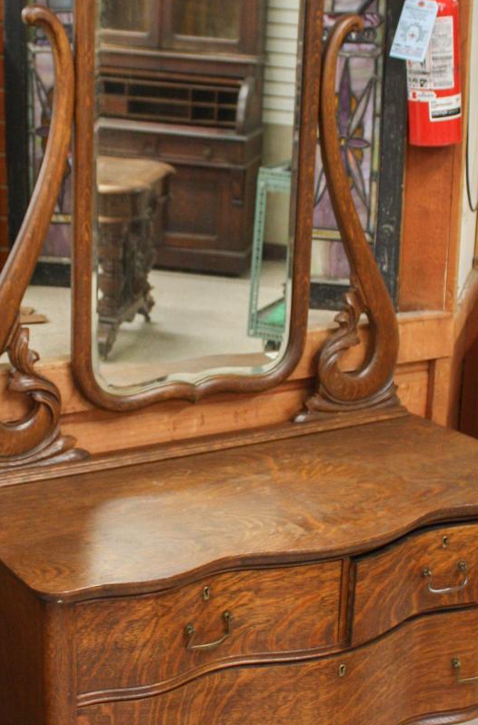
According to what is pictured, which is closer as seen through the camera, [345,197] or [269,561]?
[269,561]

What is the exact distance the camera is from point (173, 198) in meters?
2.35

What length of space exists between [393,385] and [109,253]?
2.50 ft

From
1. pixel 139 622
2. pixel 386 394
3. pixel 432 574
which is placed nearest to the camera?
pixel 139 622

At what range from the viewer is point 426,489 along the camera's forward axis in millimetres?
2309

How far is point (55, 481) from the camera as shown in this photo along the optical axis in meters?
2.27

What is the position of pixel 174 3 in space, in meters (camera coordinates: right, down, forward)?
(-0.12, -0.65, 2.24)

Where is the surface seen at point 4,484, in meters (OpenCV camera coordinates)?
(-0.43, 0.22, 2.23)

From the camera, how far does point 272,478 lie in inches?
92.1

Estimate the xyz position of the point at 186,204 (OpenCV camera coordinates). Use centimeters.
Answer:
(-10, -30, 237)

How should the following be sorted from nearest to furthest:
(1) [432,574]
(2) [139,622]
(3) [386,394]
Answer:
(2) [139,622] < (1) [432,574] < (3) [386,394]

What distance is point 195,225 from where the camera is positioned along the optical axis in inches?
94.1

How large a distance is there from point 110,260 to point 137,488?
1.41 ft

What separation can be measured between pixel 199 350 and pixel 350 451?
1.21 feet

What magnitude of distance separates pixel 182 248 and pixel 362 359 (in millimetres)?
514

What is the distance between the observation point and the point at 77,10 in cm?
211

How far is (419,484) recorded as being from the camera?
2.33m

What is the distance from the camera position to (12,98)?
2996 mm

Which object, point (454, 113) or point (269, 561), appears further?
point (454, 113)

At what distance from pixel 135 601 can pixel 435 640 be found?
713 millimetres

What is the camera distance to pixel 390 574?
221 cm

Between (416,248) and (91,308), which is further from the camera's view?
(416,248)

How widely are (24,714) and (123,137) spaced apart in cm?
102
